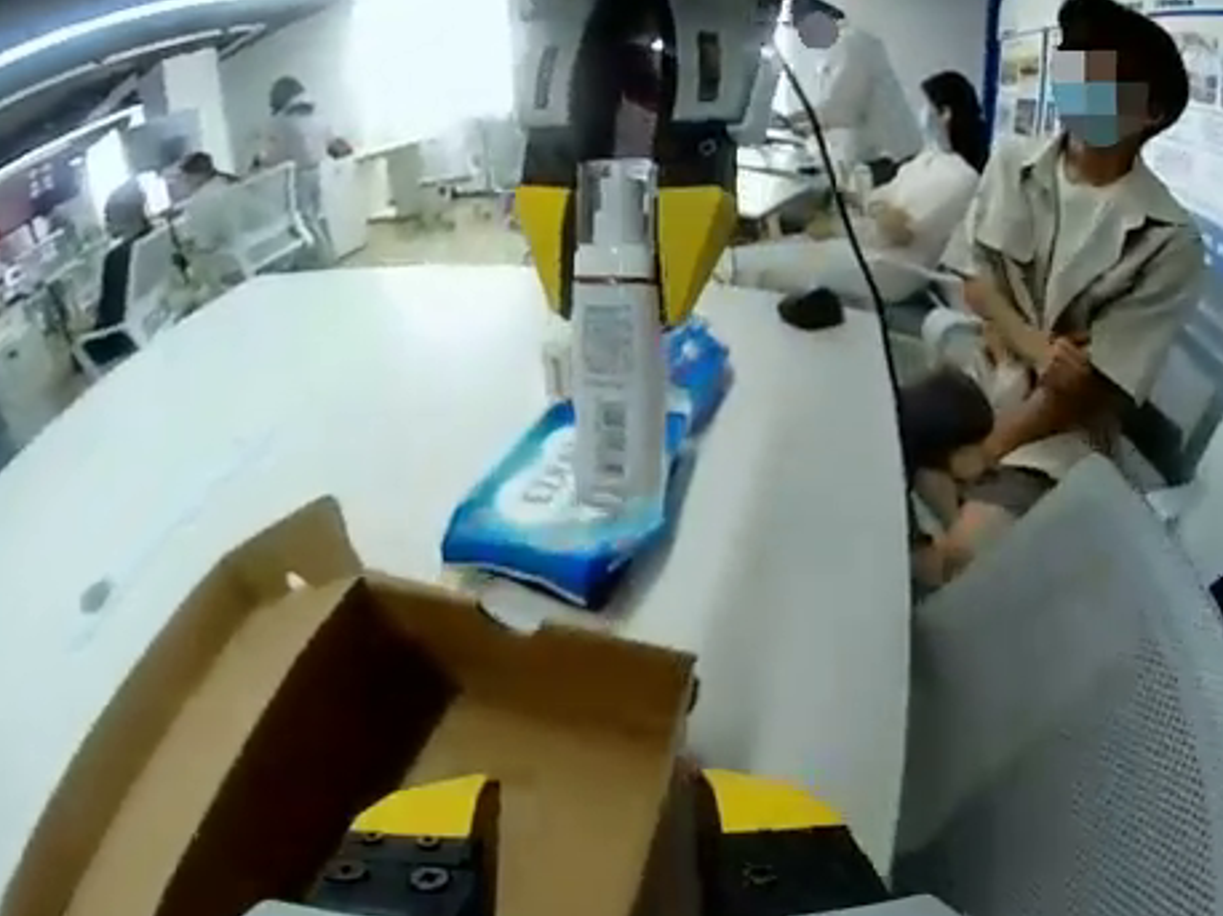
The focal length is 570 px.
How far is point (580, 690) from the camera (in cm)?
24.4
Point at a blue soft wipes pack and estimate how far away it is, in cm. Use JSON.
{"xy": [522, 527], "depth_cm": 33.2}
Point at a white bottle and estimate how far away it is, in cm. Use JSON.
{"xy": [618, 313], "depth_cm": 17.0}
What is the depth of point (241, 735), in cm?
18.3
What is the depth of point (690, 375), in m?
0.445
